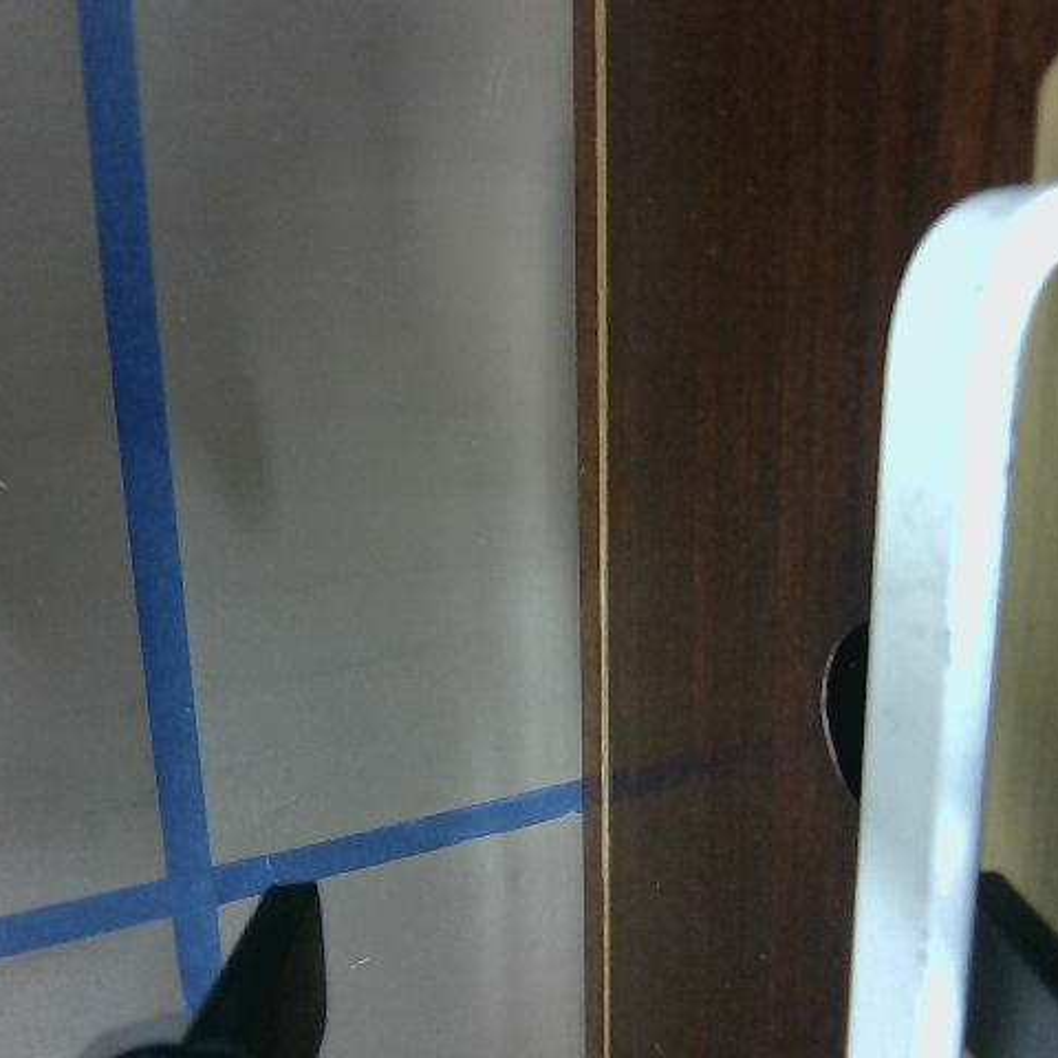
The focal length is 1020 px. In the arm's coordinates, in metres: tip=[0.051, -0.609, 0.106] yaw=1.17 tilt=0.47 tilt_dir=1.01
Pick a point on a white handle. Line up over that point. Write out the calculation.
White handle: pixel (940, 620)
Going straight down, the gripper lands at: (405, 695)
Gap right in the picture ≈ 0.012 m
Gap up in the picture ≈ 0.055 m
Picture right, in the arm's axes = (cos(yaw), sin(yaw)) = (cos(1.17), sin(1.17)) = (0.390, 0.921)
Picture up, in the arm's axes = (-sin(yaw), cos(yaw)) = (-0.921, 0.390)
Move = gap right × picture right + gap up × picture up = 0.012 × (0.390, 0.921) + 0.055 × (-0.921, 0.390) = (-0.046, 0.033) m
Goal = tip + move = (0.051, -0.609) + (-0.046, 0.033) = (0.005, -0.576) m
Distance to move = √((-0.046)² + 0.033²) = 0.057 m
Lined up before the move (within 0.02 m)? 0.057 ≥ 0.02, so no
